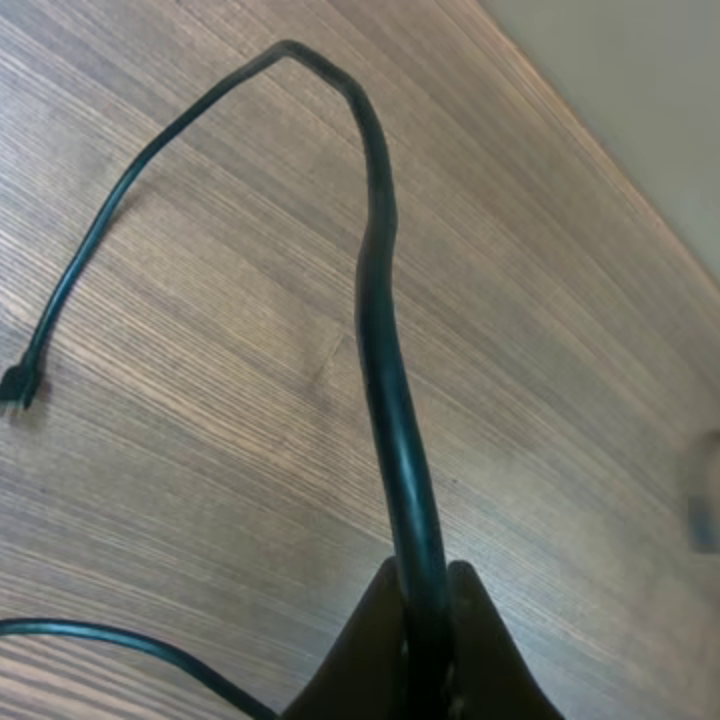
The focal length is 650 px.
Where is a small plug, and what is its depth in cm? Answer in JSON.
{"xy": [21, 381], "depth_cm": 31.3}
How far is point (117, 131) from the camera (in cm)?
34.5
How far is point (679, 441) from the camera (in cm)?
61.4
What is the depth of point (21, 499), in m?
0.313
